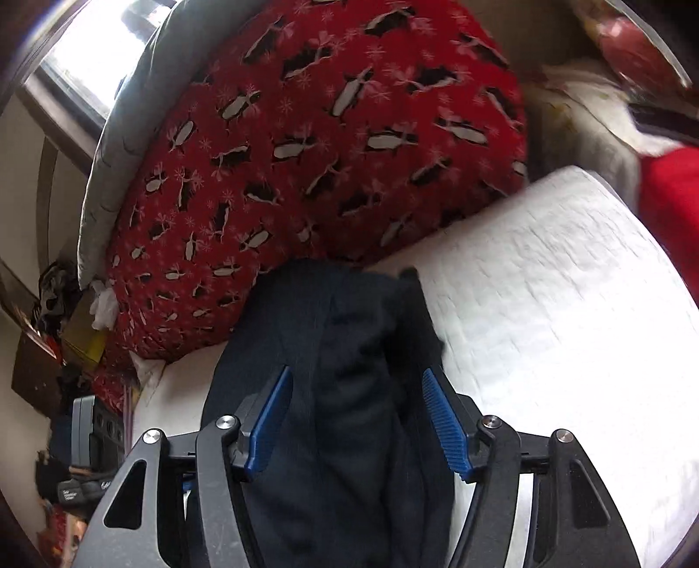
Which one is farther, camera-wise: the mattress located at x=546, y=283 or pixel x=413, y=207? pixel x=413, y=207
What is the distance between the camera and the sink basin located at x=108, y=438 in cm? No sink basin in view.
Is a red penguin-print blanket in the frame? Yes.
